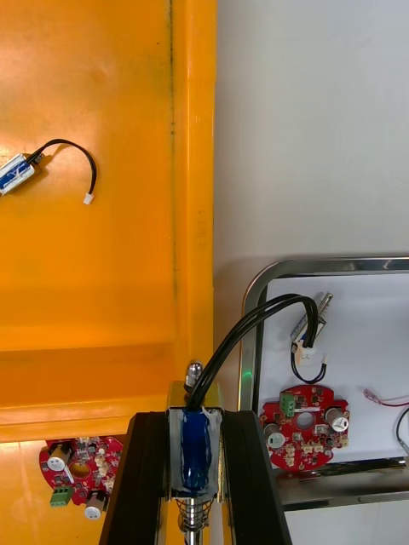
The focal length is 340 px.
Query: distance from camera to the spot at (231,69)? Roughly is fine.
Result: 24 centimetres.
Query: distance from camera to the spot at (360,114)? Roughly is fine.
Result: 26 centimetres.
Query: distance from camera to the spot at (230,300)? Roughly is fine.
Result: 29 centimetres.
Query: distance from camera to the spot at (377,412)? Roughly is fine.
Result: 34 centimetres.
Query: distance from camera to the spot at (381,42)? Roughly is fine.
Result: 25 centimetres.
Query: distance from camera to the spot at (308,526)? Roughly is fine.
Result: 38 centimetres.
